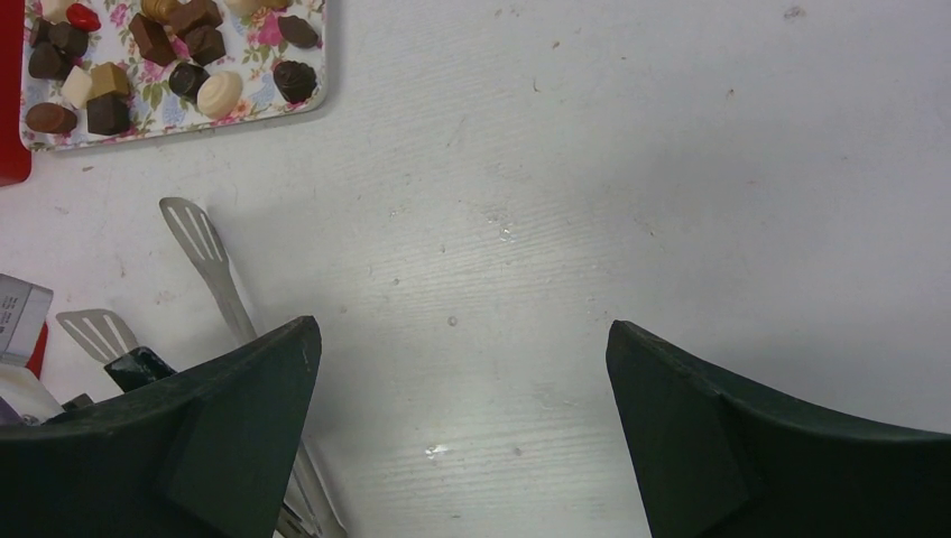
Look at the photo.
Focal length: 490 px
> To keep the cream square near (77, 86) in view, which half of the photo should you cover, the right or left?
Right.
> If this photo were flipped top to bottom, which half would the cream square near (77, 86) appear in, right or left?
Left.
